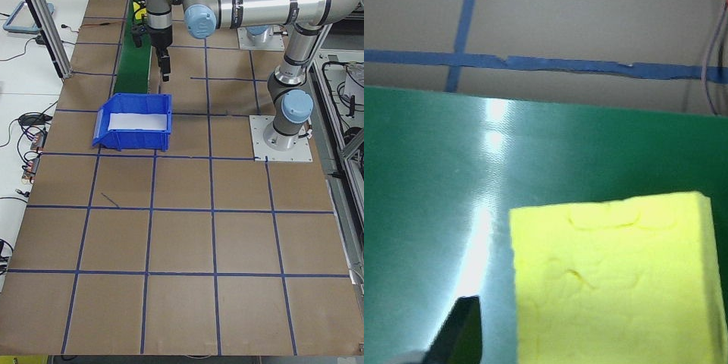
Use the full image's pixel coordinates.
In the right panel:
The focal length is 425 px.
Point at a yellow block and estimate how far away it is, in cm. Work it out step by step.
Pixel: (616, 282)
Edge pixels: (516, 291), (720, 279)
Apparent span = √((720 − 516)² + (291 − 279)²) = 204 px
Real span ≈ 6.9 cm
Depth = focal length × real span / apparent span = 425 × 6.9 / 204 = 14.4 cm
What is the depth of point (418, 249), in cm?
21.6
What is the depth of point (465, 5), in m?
0.314
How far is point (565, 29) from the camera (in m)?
0.284
